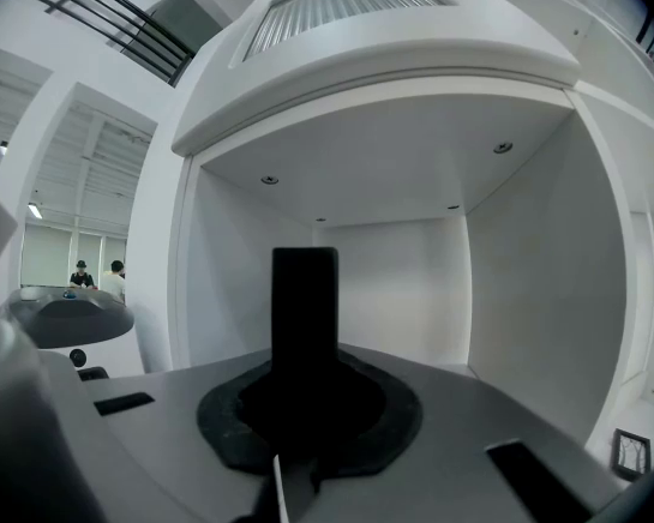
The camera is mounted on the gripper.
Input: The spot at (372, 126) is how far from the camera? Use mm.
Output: about 88 mm
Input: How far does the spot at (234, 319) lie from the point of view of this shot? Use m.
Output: about 0.144 m
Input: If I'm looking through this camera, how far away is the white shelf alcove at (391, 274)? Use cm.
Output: about 28.3 cm
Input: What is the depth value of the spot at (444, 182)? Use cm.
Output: about 14.9 cm
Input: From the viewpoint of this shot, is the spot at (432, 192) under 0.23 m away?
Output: yes
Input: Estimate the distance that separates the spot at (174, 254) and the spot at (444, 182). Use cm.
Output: about 24.2 cm
